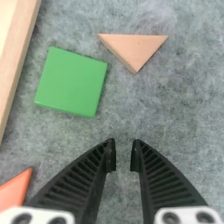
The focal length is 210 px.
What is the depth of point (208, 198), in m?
0.15
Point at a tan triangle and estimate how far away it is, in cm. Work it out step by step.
Position in the image: (134, 47)
Edge pixels: (131, 72), (133, 34)
Size in the image = √((133 - 131)² + (72 - 34)²) = 38 px
True size ≈ 2.3 cm
Distance from the camera = focal length × true size / size in the image = 210 × 2.3 / 38 = 12.7 cm
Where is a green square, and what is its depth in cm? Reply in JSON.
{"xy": [71, 81], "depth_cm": 12.0}
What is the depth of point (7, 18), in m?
0.12
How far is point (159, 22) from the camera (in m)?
0.15
